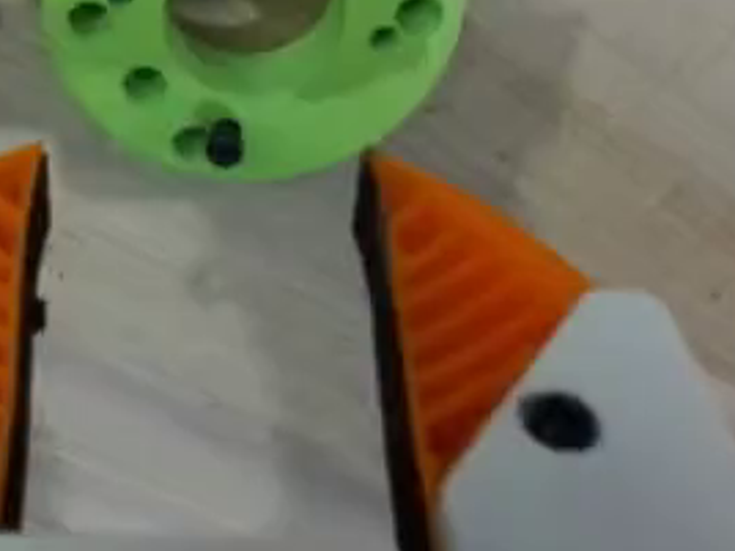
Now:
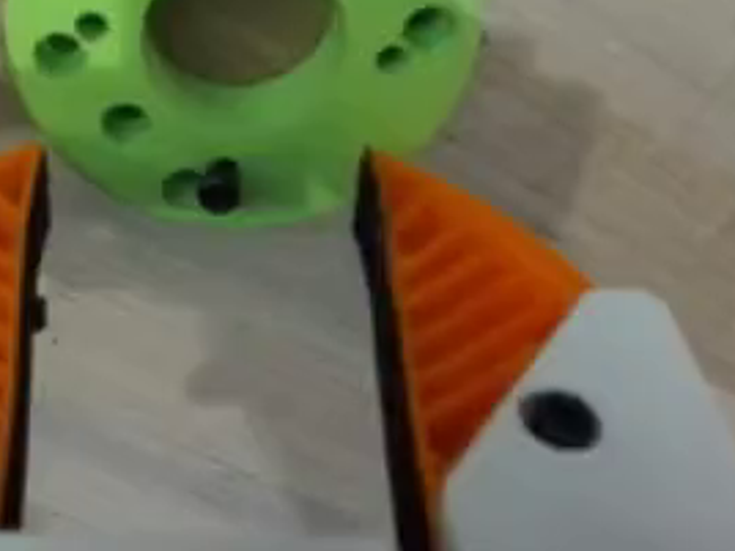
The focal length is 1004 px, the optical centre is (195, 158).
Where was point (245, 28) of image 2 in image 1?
[253, 3]
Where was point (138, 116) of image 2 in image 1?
[155, 77]
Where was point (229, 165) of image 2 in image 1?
[233, 126]
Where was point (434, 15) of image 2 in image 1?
[424, 1]
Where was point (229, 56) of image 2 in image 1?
[237, 27]
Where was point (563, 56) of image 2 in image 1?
[534, 41]
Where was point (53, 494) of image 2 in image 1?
[49, 416]
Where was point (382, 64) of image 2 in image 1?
[375, 42]
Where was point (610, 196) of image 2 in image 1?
[567, 167]
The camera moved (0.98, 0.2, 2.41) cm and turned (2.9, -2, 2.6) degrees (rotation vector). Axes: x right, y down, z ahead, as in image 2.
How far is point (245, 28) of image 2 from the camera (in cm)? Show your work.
In image 1: (253, 3)
Lens distortion: small
Without the rotation = (253, 3) rotated by (-2.9, 2, -2.6) degrees = (282, 51)
Parallax in x = 282 - 245 = 37 px
Pixels from centre = 282 - 195 = 87 px
Depth = (focal length * move right - pixels from centre * move ahead) / parallax = (1004 * 0.98 - 87 * 2.41) / 37 = (983.92 - 209.67) / 37 = 774.25 / 37 = 20.9 cm
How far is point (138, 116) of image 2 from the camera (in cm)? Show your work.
In image 1: (155, 77)
Lens distortion: small
Without the rotation = (155, 77) rotated by (-2.9, 2, -2.6) degrees = (188, 129)
Parallax in x = 188 - 138 = 50 px
Pixels from centre = 188 - 195 = -7 px
Depth = (focal length * move right - pixels from centre * move ahead) / parallax = (1004 * 0.98 - (-7) * 2.41) / 50 = (983.92 - (-16.87)) / 50 = 1000.79 / 50 = 20.0 cm
